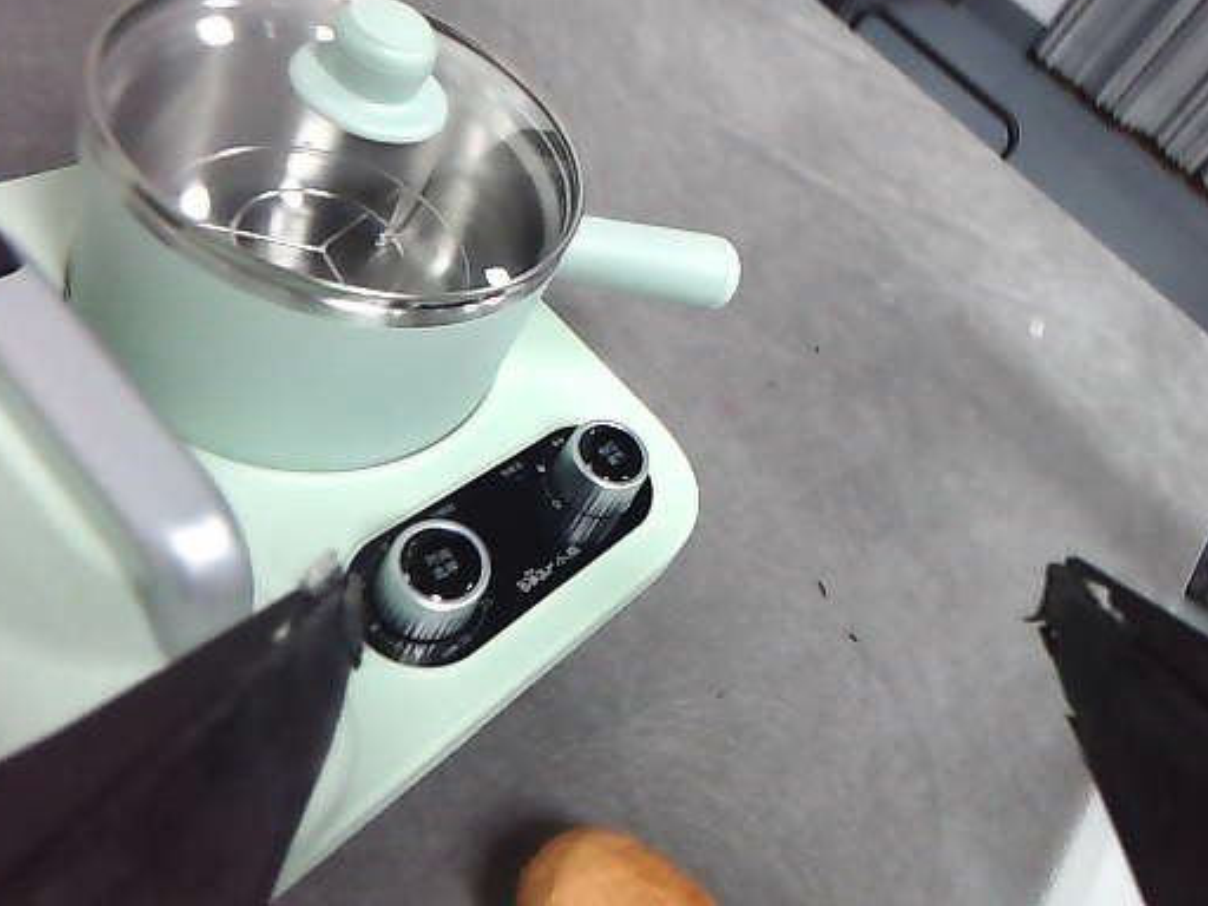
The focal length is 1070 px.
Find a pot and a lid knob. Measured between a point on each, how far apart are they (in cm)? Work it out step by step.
Pot: pixel (333, 293), depth ≈ 30.6 cm
Lid knob: pixel (364, 79), depth ≈ 33.0 cm
Gap in the image plane ≈ 6.7 cm
Depth gap = 33.0 − 30.6 = 2.4 cm
Distance = √(gap in the image plane² + depth gap²) = √(6.7² + 2.4²) = 7.1 cm
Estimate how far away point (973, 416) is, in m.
0.659
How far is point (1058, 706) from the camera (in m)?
0.531
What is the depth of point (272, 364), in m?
0.323
